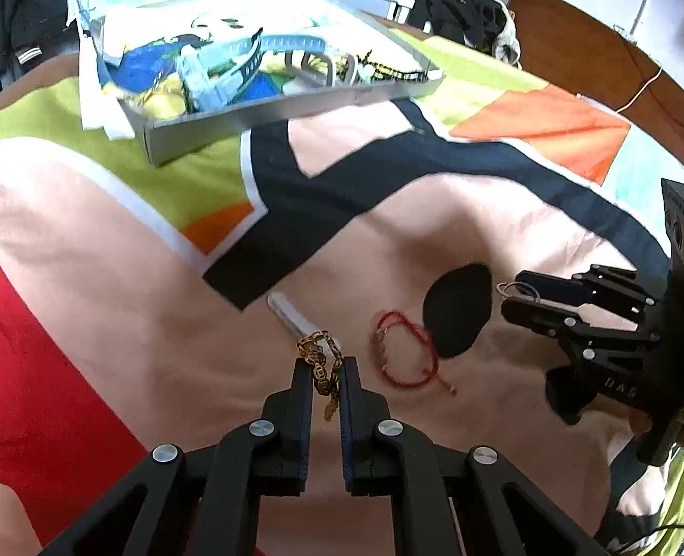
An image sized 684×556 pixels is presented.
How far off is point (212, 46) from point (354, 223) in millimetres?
173

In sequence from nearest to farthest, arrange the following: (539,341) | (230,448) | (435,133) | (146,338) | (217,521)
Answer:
(217,521) < (230,448) < (146,338) < (539,341) < (435,133)

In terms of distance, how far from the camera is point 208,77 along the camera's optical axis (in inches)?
6.43

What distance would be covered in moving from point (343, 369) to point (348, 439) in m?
0.036

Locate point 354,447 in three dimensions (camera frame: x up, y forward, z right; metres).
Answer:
(-0.044, 0.072, 0.004)

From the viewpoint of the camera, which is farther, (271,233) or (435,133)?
(435,133)

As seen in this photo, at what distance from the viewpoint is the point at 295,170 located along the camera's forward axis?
206 mm

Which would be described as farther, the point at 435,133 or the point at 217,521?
the point at 435,133

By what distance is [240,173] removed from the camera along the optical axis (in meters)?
0.194

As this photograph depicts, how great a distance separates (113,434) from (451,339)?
22.8 cm

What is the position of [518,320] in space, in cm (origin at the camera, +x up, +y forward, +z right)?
(-2.6, 17.4, 11.3)

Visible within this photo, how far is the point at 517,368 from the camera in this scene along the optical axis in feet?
0.655

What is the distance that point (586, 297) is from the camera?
0.168 meters

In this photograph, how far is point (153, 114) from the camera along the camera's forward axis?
0.172 meters

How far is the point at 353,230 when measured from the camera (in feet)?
0.719

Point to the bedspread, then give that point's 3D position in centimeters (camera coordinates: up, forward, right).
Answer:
[81, 259], at (1.2, 14.0, -15.7)

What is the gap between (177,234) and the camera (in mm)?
171

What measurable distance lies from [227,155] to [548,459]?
0.968 ft

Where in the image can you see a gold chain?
(320, 369)
